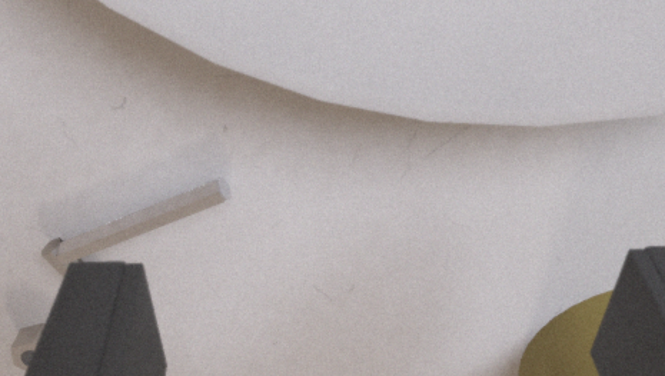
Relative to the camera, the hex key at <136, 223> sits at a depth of 15.8 centimeters.
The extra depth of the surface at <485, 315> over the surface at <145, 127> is 3.0 centimeters.
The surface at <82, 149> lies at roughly 15.2 centimeters from the camera.
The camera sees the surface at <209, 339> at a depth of 19.0 centimeters.
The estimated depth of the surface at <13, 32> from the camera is 13.4 centimeters.
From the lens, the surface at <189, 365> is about 19.8 centimeters away.
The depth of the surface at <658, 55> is 10.7 centimeters.
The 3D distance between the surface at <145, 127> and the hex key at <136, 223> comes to 2.4 centimeters.
